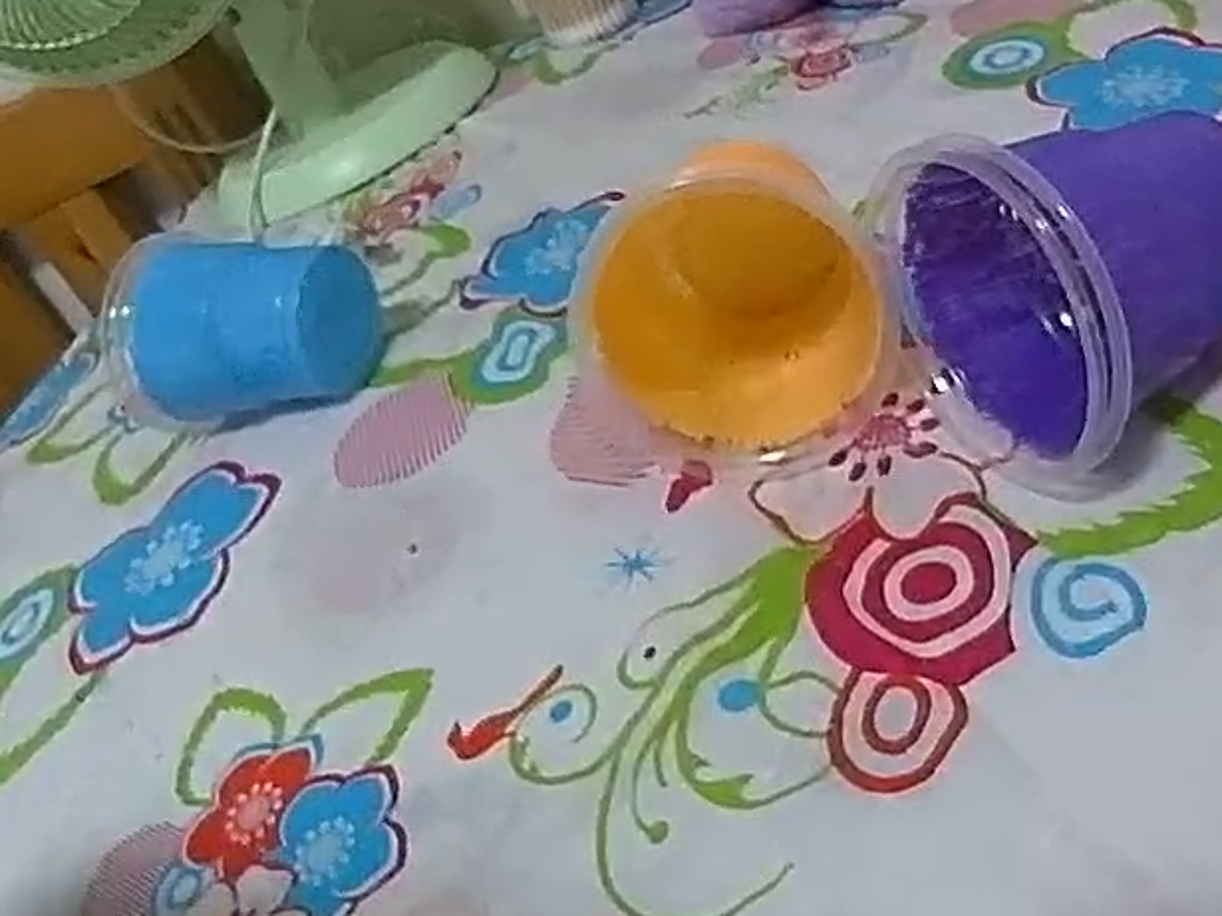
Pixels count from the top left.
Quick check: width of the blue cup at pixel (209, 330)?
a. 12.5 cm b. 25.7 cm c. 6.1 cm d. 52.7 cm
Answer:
c
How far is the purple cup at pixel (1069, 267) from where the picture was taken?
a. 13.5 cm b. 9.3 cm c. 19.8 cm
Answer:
c
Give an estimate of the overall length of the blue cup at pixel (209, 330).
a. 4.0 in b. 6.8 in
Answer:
a
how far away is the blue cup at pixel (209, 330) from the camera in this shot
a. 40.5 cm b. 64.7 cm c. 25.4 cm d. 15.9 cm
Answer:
a
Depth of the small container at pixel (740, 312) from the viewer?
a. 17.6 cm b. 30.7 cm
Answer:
b
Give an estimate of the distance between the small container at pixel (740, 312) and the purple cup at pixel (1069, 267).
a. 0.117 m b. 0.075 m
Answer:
a
